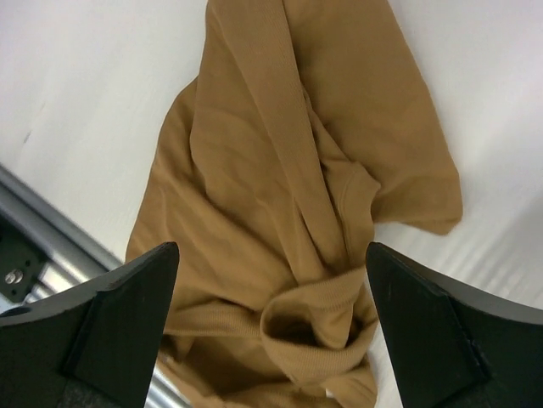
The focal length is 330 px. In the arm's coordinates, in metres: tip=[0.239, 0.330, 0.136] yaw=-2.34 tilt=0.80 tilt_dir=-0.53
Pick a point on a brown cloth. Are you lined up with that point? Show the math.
Brown cloth: at (304, 139)
Where the gripper would land if it went straight down: (303, 221)
Gap right in the picture ≈ 0.002 m
Gap up in the picture ≈ 0.058 m
Picture right, in the arm's axes = (cos(yaw), sin(yaw)) = (cos(-2.34), sin(-2.34)) = (-0.696, -0.718)
Picture up, in the arm's axes = (-sin(yaw), cos(yaw)) = (0.718, -0.696)
Move = gap right × picture right + gap up × picture up = 0.002 × (-0.696, -0.718) + 0.058 × (0.718, -0.696) = (0.040, -0.042) m
Goal = tip + move = (0.239, 0.330) + (0.040, -0.042) = (0.279, 0.288) m
Distance to move = √(0.040² + (-0.042)²) = 0.058 m
Lined up (within 0.02 m)? 0.058 ≥ 0.02, so no
